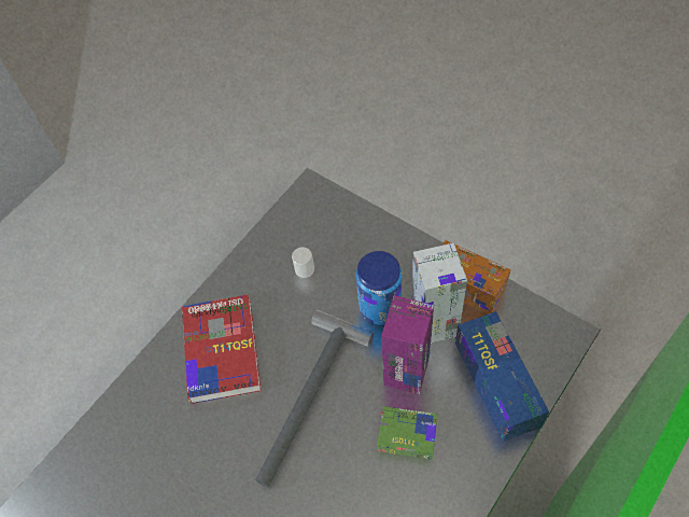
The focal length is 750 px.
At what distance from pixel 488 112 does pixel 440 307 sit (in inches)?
68.95

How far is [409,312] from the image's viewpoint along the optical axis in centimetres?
112.6

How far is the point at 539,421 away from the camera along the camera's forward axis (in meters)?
1.19

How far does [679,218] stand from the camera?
8.235 feet

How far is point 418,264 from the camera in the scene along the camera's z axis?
1.16 metres

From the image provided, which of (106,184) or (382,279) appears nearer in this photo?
(382,279)

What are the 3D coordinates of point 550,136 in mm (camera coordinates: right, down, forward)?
(747, -443, 2721)

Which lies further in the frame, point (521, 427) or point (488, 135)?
point (488, 135)

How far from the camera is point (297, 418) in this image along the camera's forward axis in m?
1.24

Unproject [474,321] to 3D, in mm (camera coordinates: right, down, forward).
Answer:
(216, 105, 1250)

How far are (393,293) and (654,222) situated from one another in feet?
5.21

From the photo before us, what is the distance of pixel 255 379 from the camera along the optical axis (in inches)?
50.03

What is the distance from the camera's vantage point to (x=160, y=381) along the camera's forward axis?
4.298 ft

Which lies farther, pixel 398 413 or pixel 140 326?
pixel 140 326

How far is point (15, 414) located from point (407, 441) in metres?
1.57

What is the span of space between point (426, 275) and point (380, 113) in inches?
69.64

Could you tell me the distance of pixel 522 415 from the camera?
1.16 meters
